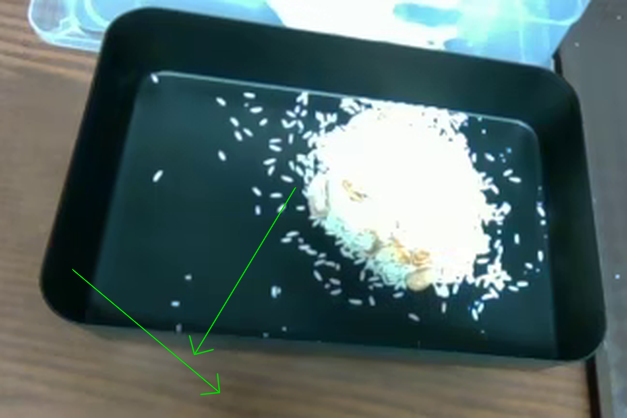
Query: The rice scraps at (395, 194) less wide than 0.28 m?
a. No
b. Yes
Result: b. Yes
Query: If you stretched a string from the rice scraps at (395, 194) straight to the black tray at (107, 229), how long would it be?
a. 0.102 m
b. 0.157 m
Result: b. 0.157 m
